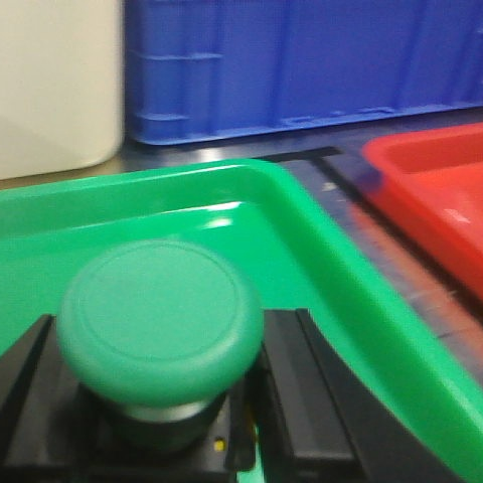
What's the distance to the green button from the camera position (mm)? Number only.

83

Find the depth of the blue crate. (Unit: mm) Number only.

447

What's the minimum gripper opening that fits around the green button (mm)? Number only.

35

